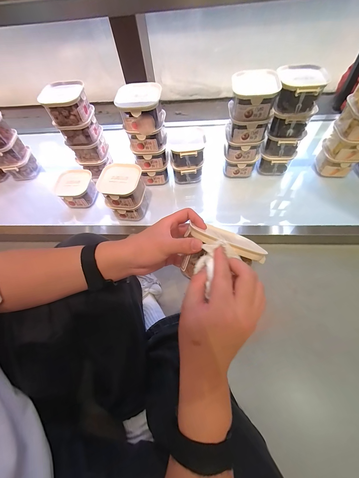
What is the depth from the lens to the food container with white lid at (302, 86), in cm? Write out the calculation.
Opposite edges: (279, 77), (328, 77)
Actual span across the line of sight ≈ 12.7 cm
Span in pixels = 328 - 279 = 49 px
Focal length ≈ 210 px
Depth = focal length * actual span / span in pixels = 210 * 12.7 / 49 = 54.4 cm
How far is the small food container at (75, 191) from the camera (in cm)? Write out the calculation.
Opposite edges: (54, 189), (96, 189)
Actual span across the line of sight ≈ 14.5 cm
Span in pixels = 96 - 54 = 42 px
Depth = focal length * actual span / span in pixels = 210 * 14.5 / 42 = 72.5 cm
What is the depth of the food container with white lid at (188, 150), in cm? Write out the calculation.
Opposite edges: (186, 127), (186, 167)
Actual span across the line of sight ≈ 12.8 cm
Span in pixels = 167 - 127 = 40 px
Depth = focal length * actual span / span in pixels = 210 * 12.8 / 40 = 67.2 cm
